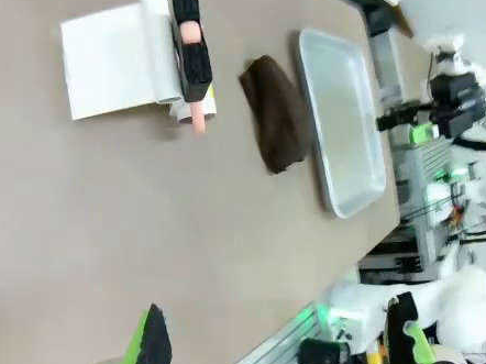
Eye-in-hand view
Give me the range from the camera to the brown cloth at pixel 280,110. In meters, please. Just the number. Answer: 0.578
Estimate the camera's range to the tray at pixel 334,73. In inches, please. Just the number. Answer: 32.2
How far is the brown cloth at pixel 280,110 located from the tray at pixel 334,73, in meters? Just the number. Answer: 0.306
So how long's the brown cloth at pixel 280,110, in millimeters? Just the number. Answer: 164
